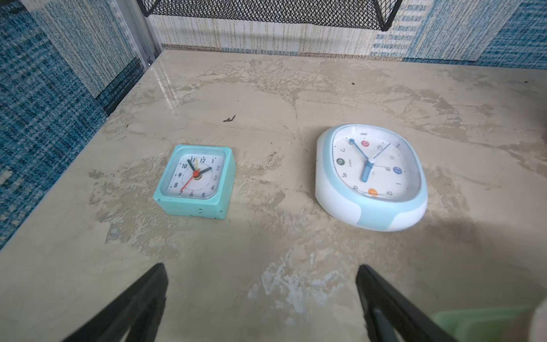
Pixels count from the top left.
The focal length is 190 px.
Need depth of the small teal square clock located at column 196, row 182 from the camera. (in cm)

about 16.8 cm

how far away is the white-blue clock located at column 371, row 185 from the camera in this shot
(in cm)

about 16.3 cm

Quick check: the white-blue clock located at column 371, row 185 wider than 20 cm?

no

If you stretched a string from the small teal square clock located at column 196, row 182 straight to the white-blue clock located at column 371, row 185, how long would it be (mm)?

about 151 mm

